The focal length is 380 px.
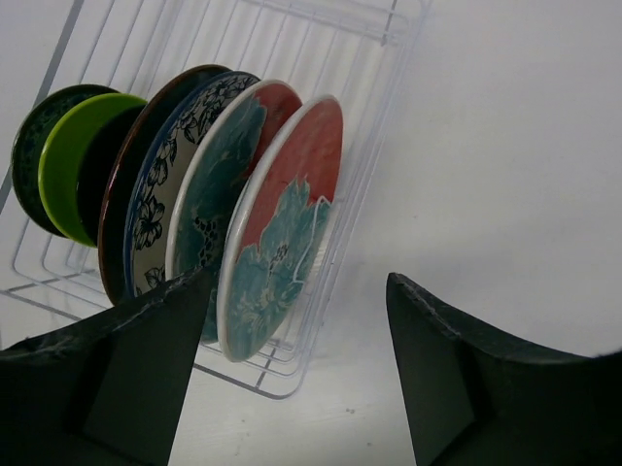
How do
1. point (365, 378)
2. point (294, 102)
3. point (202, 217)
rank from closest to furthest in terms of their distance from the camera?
1. point (202, 217)
2. point (294, 102)
3. point (365, 378)

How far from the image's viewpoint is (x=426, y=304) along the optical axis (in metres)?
0.106

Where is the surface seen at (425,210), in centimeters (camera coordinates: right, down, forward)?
(12.7, -2.9, 42.5)

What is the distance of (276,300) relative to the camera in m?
0.346

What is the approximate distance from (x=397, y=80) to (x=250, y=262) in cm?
29.5

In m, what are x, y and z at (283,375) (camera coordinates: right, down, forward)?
(-0.030, 0.153, 0.420)

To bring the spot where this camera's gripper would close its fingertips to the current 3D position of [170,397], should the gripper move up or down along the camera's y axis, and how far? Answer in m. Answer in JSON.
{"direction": "down", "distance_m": 0.032}

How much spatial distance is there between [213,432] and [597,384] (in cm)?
44.8

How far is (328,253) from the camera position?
1.396 feet

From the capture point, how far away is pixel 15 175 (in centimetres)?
30.5

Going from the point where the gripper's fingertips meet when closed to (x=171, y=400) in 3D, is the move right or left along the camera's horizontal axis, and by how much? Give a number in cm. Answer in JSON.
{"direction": "left", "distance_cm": 3.6}

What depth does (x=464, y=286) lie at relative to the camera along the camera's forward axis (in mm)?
417

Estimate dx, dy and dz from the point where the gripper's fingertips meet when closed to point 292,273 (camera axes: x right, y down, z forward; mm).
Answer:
(-12, 18, 214)

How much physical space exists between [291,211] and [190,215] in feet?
0.322

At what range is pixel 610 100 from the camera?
0.422 m

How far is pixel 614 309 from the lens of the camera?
407 millimetres

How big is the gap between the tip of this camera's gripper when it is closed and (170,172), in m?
0.146

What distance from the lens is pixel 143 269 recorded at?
248 millimetres

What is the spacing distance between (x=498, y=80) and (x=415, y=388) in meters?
0.432

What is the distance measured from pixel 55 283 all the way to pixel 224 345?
31.2 centimetres

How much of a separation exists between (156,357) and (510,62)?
0.483m

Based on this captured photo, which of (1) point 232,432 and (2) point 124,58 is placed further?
(2) point 124,58

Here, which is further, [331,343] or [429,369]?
[331,343]

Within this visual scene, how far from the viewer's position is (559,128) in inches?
16.65

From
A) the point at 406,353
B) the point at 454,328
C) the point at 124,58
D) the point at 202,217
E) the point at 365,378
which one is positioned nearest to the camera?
the point at 454,328

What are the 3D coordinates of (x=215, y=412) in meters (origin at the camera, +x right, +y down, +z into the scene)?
(-0.106, 0.195, 0.421)
